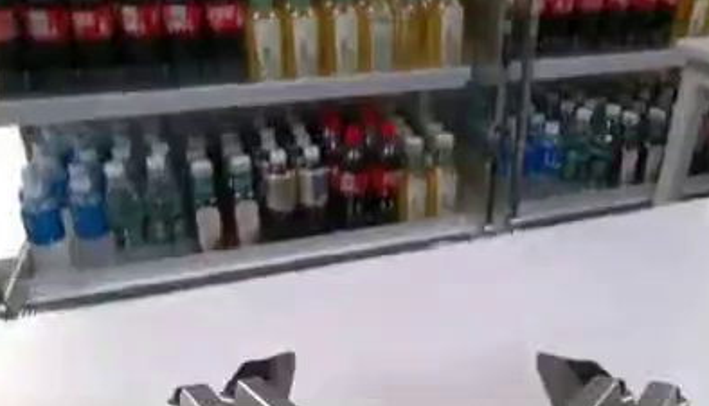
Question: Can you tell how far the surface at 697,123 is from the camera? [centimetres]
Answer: ~119.6 centimetres

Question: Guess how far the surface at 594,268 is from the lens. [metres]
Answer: ~0.406 metres

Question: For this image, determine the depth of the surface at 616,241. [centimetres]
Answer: ~43.8 centimetres

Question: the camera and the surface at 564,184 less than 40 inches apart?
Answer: No

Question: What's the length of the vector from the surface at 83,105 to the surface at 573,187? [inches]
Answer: ~41.7 inches

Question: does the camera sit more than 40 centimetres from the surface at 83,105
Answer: Yes

